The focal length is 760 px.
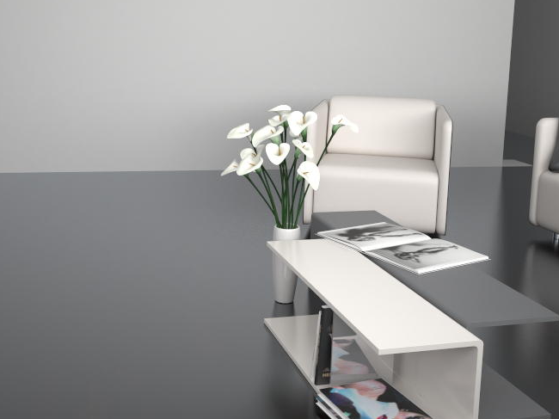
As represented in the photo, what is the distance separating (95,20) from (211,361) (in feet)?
11.5

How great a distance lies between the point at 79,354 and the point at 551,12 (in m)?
6.95

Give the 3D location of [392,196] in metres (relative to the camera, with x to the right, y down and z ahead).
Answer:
(0.59, -0.07, 4.01)

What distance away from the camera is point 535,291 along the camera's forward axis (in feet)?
11.2

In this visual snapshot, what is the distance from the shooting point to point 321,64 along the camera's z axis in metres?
5.87

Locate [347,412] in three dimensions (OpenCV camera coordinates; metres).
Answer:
(0.19, 0.56, 2.19)

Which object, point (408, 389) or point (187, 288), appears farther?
point (187, 288)

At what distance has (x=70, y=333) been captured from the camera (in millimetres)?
2739

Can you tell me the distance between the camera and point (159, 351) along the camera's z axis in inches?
103

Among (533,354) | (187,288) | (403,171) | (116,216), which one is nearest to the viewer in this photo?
(533,354)

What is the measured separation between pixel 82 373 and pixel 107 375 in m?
0.08

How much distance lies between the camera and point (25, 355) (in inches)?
100

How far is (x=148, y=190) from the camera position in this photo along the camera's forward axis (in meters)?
5.05

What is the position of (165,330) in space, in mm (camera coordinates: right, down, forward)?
(-415, 437, 2801)

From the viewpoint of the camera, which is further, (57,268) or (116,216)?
(116,216)

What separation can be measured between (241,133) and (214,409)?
1.10 metres

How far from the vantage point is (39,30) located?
526 cm

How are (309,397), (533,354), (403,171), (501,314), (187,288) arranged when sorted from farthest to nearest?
(403,171) → (187,288) → (533,354) → (309,397) → (501,314)

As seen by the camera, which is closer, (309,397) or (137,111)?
(309,397)

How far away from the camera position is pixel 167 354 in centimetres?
261

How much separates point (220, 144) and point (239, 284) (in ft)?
8.63

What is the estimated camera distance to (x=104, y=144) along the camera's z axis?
5.57 meters

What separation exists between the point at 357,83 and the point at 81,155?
7.27 feet
